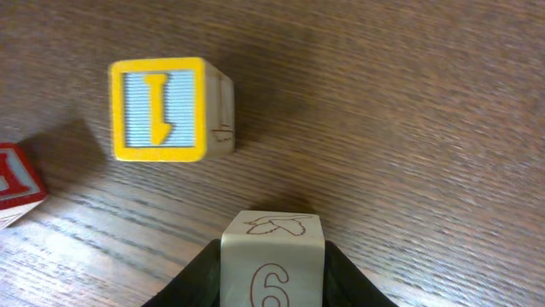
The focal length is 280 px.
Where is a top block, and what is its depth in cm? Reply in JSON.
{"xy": [171, 93], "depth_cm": 8.0}
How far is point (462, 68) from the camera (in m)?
0.098
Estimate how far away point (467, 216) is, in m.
0.100
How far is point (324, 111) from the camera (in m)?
0.105
